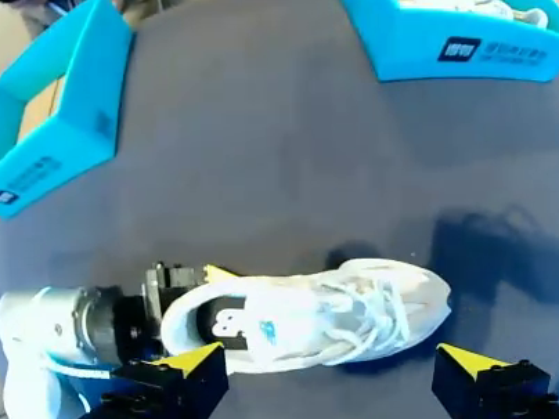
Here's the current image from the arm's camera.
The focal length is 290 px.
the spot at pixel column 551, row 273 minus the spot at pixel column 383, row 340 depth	5 cm
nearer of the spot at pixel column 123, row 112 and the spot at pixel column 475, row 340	the spot at pixel column 475, row 340
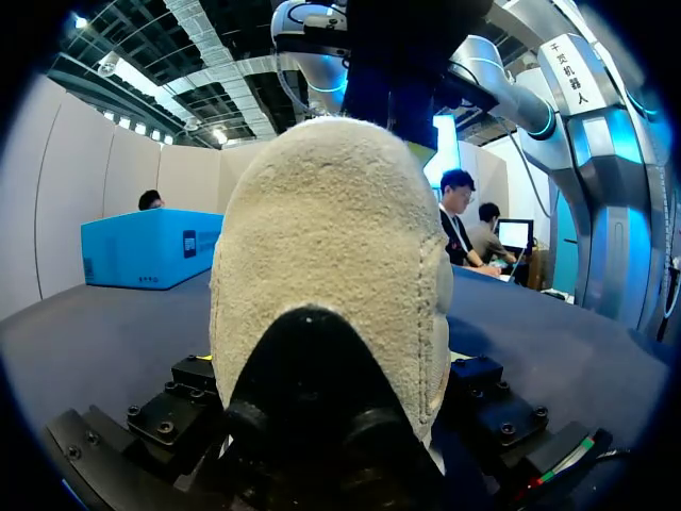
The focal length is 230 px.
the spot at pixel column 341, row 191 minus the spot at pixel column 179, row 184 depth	-197 cm
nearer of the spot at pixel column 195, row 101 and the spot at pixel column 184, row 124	the spot at pixel column 195, row 101
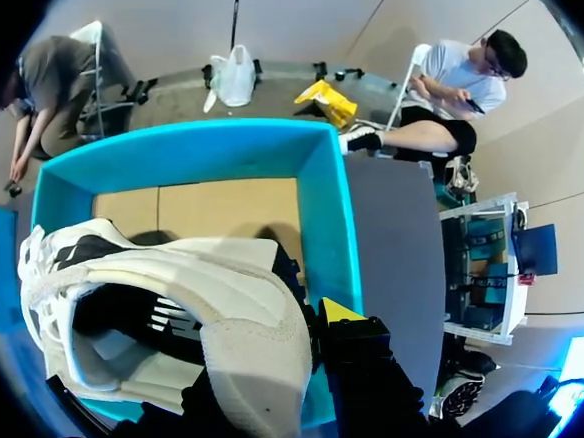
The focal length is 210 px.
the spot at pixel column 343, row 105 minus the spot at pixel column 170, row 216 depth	88 cm
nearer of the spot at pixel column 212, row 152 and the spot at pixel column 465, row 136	the spot at pixel column 212, row 152
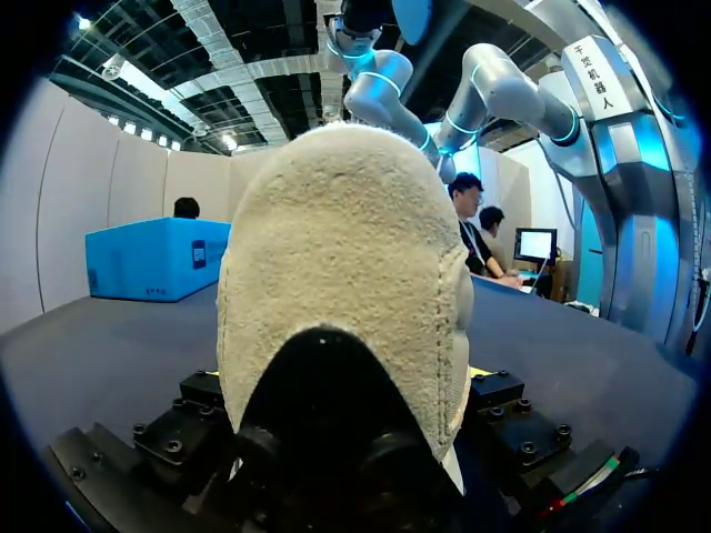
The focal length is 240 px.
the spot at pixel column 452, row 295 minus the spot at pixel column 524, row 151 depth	-228 cm
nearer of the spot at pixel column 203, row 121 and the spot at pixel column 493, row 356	the spot at pixel column 493, row 356
